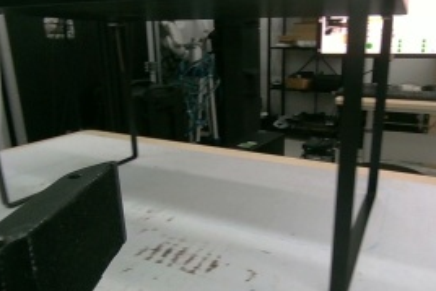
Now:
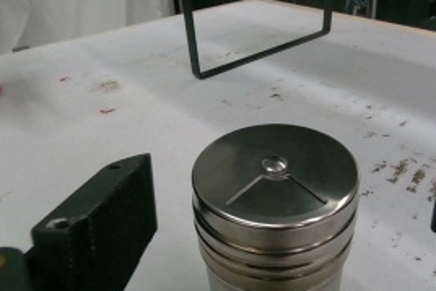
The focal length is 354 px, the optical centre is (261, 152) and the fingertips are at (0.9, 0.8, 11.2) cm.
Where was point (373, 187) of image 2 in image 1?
[132, 265]
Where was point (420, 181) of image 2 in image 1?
[167, 255]
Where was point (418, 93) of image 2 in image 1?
[190, 196]
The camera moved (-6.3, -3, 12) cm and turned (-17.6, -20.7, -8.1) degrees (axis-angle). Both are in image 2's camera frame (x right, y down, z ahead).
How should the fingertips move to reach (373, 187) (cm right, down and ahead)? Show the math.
Same point in image 1: (132, 265)
Lens distortion: small
Without the rotation = (132, 265) rotated by (17.6, 20.7, 8.1) degrees = (262, 140)
Parallax in x = 262 - 373 = -111 px
Pixels from centre = 262 - 261 = 1 px
Depth = (focal length · move right - pixels from centre · move ahead) / parallax = (354 · (-6.3) - 1 · 12) / (-111) = (-2230.2 - 12) / (-111) = -2242.2 / (-111) = 20.2 cm
Right of the camera = (x - centre x) · depth / focal length = (373 - 261) · 20.2 / 354 = 6.4 cm
Down from the camera = (y - centre y) · depth / focal length = (187 - 152) · 20.2 / 354 = 2.0 cm
Offset = (right, down, depth) - fingertips = (6.4, 2.0, 20.2) - (0.9, 0.8, 11.2) = (5.5, 1.2, 9.0) cm
Between the fingers? no
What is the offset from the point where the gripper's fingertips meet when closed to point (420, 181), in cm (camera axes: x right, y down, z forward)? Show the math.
Same point in image 1: (167, 255)
Lens distortion: small
Without the rotation = (167, 255) rotated by (17.6, 20.7, 8.1) degrees = (294, 137)
Parallax in x = 294 - 420 = -126 px
Pixels from centre = 294 - 261 = 33 px
Depth = (focal length · move right - pixels from centre · move ahead) / parallax = (354 · (-6.3) - 33 · 12) / (-126) = (-2230.2 - 396) / (-126) = -2626.2 / (-126) = 20.8 cm
Right of the camera = (x - centre x) · depth / focal length = (420 - 261) · 20.8 / 354 = 9.3 cm
Down from the camera = (y - centre y) · depth / focal length = (181 - 152) · 20.8 / 354 = 1.7 cm
Offset = (right, down, depth) - fingertips = (9.3, 1.7, 20.8) - (0.9, 0.8, 11.2) = (8.4, 0.9, 9.6) cm
Between the fingers? no
